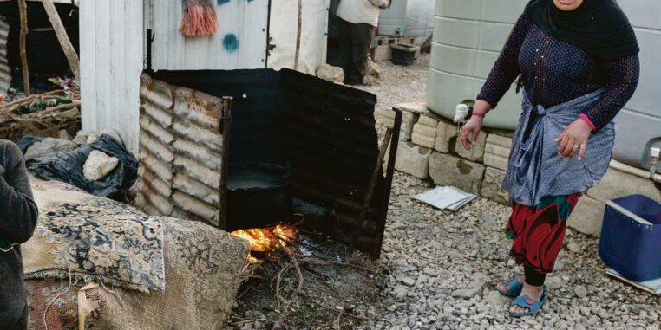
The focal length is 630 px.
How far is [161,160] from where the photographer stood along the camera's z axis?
4.07 m

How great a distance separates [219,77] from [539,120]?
2.11 m

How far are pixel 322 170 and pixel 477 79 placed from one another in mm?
1935

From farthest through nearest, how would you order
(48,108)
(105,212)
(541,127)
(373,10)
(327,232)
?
(373,10) > (48,108) > (327,232) > (541,127) > (105,212)

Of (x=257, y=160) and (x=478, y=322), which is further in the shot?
(x=257, y=160)

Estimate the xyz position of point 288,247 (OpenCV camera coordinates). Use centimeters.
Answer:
(-29, 57, 438)

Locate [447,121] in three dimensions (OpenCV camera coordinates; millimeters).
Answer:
(1078, -405, 5992)

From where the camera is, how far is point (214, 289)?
3223 mm

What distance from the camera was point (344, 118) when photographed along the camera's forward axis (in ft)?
13.7

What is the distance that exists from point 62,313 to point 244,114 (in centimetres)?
228

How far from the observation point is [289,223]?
15.2ft

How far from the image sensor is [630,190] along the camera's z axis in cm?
474

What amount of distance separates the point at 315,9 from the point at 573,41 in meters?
7.90

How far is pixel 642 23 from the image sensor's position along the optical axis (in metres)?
4.48

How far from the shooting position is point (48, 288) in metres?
2.58

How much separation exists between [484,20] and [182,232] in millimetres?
3494

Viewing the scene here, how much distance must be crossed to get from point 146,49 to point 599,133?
326 centimetres

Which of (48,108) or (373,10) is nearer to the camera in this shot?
(48,108)

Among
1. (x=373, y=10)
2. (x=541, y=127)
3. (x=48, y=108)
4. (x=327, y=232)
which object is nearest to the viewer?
(x=541, y=127)

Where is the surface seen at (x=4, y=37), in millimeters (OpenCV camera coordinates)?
(-3794, -1486, 7120)

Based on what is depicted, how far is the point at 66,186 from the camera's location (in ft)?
12.4

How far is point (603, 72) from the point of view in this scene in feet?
11.4
